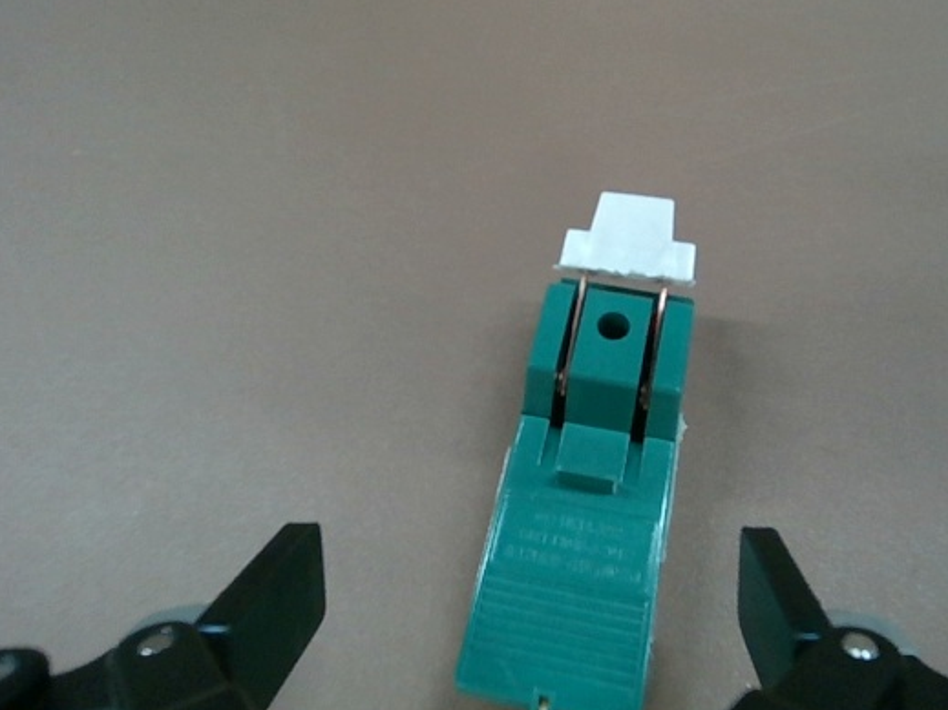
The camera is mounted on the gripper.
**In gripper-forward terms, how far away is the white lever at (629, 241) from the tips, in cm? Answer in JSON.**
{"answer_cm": 4.4}

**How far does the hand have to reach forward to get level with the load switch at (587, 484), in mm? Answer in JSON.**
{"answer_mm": 17}

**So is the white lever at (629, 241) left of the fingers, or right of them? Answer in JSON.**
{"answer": "right"}

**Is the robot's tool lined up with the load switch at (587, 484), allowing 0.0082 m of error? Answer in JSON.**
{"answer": false}

